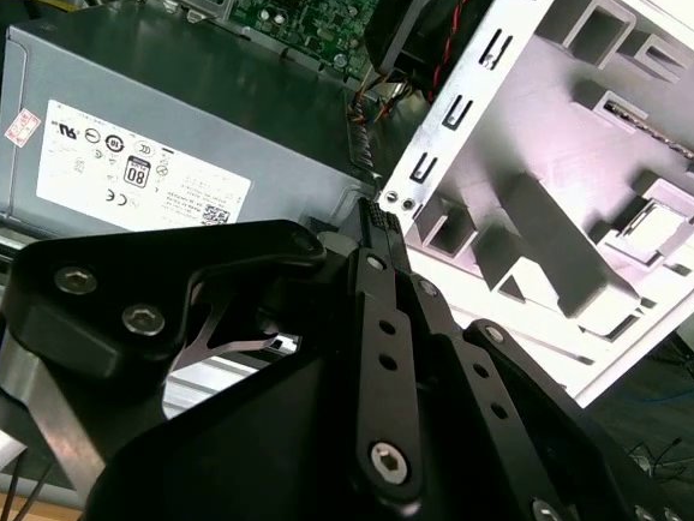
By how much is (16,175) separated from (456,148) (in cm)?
16.9

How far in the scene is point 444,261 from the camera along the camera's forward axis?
401 millimetres

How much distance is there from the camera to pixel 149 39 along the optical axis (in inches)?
8.18

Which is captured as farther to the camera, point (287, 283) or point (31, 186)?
point (31, 186)

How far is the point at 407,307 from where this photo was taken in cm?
12.0

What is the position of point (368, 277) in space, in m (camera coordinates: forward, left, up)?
(0.113, -0.005, -0.004)

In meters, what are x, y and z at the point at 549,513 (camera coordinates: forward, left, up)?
(0.066, -0.028, -0.035)

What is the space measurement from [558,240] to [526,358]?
19.9cm

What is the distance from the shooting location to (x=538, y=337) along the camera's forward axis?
17.84 inches

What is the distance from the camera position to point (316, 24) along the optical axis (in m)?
0.28

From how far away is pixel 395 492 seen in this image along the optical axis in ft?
0.20

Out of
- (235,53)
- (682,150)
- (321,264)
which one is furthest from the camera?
(682,150)

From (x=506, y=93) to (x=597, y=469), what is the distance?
0.939ft

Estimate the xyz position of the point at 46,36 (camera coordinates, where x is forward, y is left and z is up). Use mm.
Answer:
(160, 104, 77)

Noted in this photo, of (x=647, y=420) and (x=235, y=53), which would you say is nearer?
(x=235, y=53)

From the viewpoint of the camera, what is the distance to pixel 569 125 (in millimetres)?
334

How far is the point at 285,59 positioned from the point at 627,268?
0.32 metres

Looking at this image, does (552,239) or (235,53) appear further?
(552,239)

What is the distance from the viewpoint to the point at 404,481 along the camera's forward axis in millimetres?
63

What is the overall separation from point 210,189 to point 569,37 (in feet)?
0.72

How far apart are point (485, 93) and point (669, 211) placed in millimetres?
282

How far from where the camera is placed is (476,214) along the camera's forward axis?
371mm

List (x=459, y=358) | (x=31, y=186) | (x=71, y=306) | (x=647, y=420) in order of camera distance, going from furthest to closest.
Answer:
1. (x=647, y=420)
2. (x=31, y=186)
3. (x=459, y=358)
4. (x=71, y=306)
